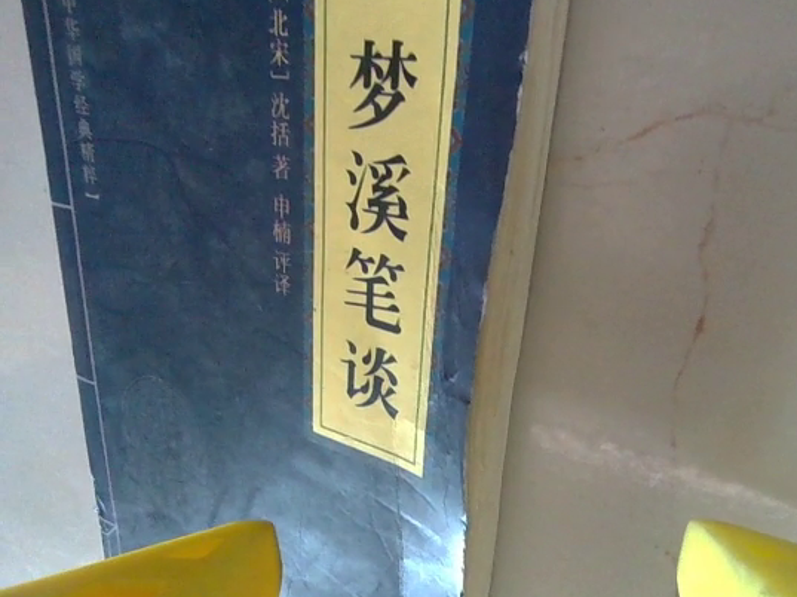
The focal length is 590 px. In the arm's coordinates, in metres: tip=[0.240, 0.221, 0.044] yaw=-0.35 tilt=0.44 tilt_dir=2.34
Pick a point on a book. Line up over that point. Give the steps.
Book: pixel (294, 171)
Spot straight below the gripper: (540, 463)
Error right in the image ~ -0.051 m
Error up in the image ~ 0.059 m
Image right, in the arm's axes = (cos(yaw), sin(yaw)) = (cos(-0.35), sin(-0.35)) = (0.939, -0.343)
Image up, in the arm's axes = (-sin(yaw), cos(yaw)) = (0.343, 0.939)
Move = error right * image right + error up * image up = -0.051 * (0.939, -0.343) + 0.059 * (0.343, 0.939) = (-0.028, 0.073) m
New position = tip + move = (0.240, 0.221) + (-0.028, 0.073) = (0.212, 0.294) m
Distance to move = sqrt((-0.028)**2 + 0.073**2) = 0.078 m
Lined up before the move (within 0.02 m)? 0.078 >= 0.02, so no
